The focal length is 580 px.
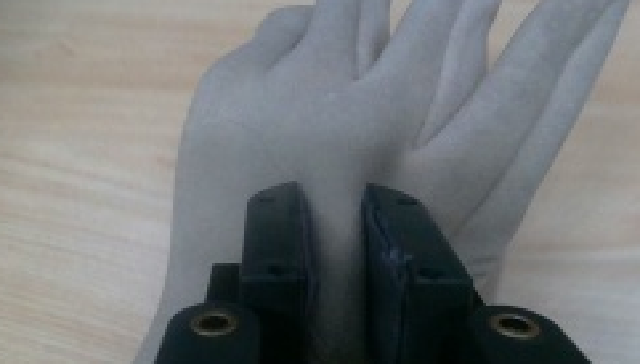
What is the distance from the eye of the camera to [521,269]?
0.194 m

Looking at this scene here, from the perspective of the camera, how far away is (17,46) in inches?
11.15

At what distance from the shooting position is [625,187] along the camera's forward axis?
208 mm

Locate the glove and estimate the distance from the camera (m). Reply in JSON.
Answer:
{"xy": [349, 78], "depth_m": 0.143}

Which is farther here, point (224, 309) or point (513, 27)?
point (513, 27)

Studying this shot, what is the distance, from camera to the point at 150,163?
0.767 ft

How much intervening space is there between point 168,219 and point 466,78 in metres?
0.125

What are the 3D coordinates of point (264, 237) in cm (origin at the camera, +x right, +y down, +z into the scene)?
(-0.9, 0.9, 8.8)

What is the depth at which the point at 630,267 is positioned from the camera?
19.2 centimetres

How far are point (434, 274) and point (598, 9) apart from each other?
99mm

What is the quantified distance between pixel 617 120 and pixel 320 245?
0.166 metres

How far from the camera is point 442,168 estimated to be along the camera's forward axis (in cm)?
13.5

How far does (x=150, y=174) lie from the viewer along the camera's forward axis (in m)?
0.231

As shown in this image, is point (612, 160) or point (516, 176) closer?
point (516, 176)

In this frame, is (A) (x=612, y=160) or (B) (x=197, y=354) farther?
(A) (x=612, y=160)

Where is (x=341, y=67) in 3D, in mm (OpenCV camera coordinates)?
(5, -28, 144)

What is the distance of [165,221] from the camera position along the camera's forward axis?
0.712 ft

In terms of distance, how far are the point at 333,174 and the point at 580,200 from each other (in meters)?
0.124
